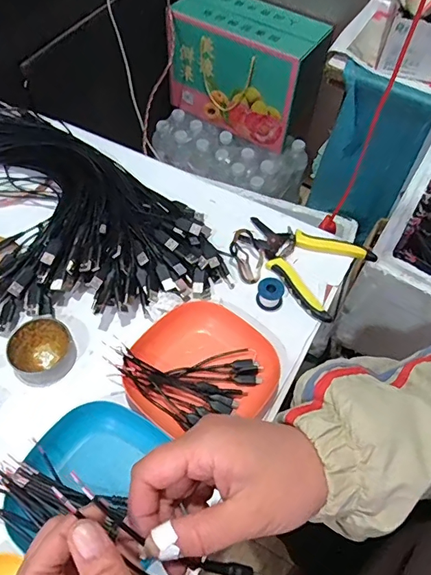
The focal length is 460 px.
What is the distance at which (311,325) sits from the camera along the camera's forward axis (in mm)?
516

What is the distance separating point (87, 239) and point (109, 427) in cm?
21.4

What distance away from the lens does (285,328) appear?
515 mm

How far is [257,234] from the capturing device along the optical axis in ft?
1.929

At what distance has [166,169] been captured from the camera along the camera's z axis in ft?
2.069

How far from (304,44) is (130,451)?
836 mm

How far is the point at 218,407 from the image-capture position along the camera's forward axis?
45.4 cm

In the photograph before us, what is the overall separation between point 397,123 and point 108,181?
0.510 metres

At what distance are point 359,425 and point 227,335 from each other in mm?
240

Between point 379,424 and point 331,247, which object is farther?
point 331,247

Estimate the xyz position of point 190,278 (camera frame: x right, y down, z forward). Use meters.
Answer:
(-0.029, -0.010, 0.535)

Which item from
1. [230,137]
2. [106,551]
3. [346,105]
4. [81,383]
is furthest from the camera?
[230,137]

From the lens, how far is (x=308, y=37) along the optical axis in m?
0.926

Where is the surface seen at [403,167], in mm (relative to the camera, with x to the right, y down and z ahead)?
(352, -225, 860)

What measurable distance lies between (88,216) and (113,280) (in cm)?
9.8

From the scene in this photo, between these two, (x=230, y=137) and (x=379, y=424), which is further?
(x=230, y=137)

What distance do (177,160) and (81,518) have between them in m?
1.005

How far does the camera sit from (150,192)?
24.01 inches

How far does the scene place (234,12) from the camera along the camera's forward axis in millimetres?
967

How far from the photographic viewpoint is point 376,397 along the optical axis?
281mm

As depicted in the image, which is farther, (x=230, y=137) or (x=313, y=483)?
(x=230, y=137)

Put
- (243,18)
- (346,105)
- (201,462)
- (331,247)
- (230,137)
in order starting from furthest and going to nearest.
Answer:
(230,137), (243,18), (346,105), (331,247), (201,462)

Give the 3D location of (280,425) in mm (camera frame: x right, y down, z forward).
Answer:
(39, 84, 279)
